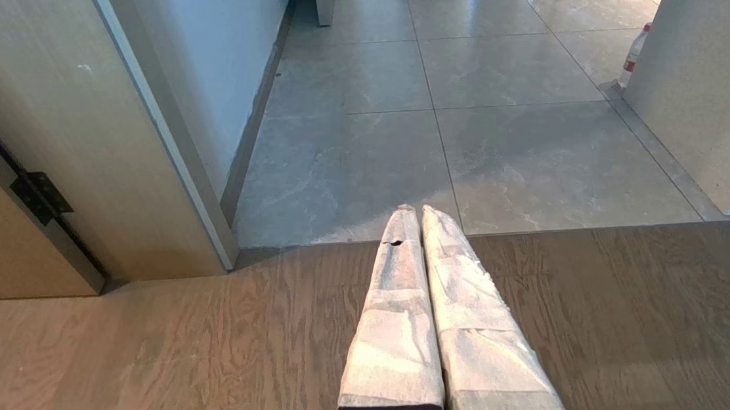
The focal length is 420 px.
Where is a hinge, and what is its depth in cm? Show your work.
Position in the image: (31, 185)
Edges: (28, 208), (54, 186)
Size in pixels = sqrt((54 - 28)**2 + (208 - 186)**2) = 34 px
True size ~ 6.0 cm
Depth = focal length * true size / size in pixels = 420 * 6.0 / 34 = 74.1 cm
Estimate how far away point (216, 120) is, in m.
1.074
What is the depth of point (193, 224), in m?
0.861
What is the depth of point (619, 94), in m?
1.487
